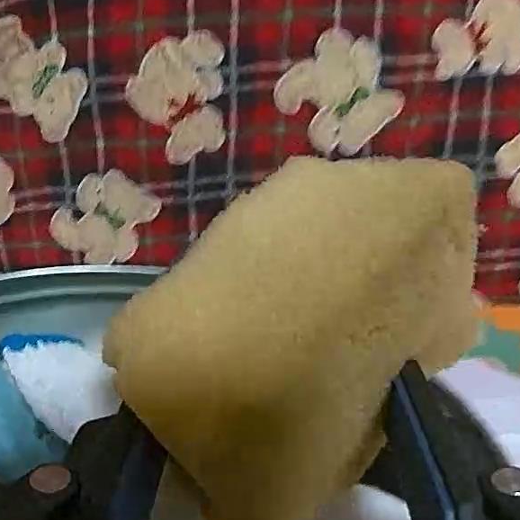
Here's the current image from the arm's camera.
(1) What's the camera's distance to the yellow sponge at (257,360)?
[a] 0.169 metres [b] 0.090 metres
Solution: [b] 0.090 metres
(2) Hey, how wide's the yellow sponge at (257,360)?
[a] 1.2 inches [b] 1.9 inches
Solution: [b] 1.9 inches
